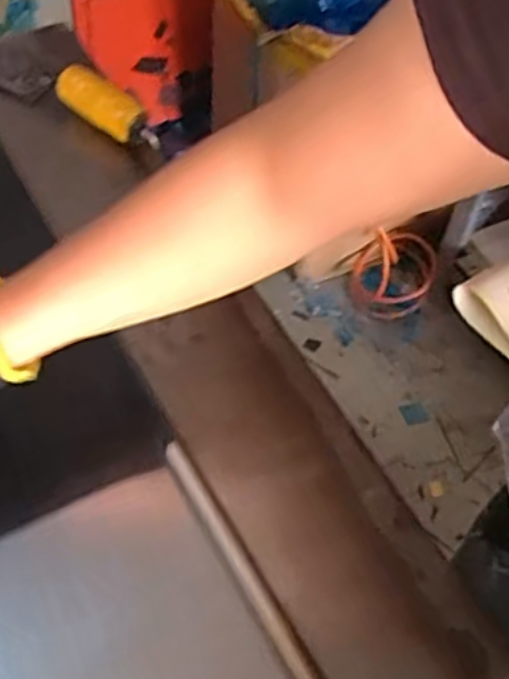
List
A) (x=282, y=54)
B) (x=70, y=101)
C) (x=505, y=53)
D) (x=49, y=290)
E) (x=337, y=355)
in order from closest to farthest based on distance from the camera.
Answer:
1. (x=505, y=53)
2. (x=49, y=290)
3. (x=70, y=101)
4. (x=282, y=54)
5. (x=337, y=355)

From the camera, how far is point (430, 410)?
1475 millimetres

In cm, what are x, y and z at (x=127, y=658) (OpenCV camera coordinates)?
(-7.4, 17.7, 44.1)

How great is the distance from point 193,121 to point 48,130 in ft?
3.880

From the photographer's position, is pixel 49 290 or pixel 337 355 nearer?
pixel 49 290

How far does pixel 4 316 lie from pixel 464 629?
1.037 feet

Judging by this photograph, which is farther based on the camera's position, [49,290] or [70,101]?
[70,101]

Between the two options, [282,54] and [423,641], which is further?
[282,54]

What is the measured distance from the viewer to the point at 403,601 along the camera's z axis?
47.5 cm

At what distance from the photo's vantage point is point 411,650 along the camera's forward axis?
457mm

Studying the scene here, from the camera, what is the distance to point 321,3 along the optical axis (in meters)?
1.496

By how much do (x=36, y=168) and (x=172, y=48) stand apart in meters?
1.198

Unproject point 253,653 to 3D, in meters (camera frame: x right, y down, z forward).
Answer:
(-0.004, 0.172, 0.447)

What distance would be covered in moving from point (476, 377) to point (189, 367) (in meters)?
1.055

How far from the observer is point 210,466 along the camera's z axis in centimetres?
51.8

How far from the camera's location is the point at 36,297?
0.421 m

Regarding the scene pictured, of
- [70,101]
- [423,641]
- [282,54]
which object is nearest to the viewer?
[423,641]

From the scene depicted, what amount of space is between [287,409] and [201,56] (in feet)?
4.894

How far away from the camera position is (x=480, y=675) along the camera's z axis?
45.7cm

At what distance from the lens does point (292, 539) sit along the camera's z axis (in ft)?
1.600

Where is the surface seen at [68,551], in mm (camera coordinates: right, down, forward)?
(-117, 129, 476)

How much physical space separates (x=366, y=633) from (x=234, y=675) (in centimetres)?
7.8

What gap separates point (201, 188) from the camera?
1.256 feet
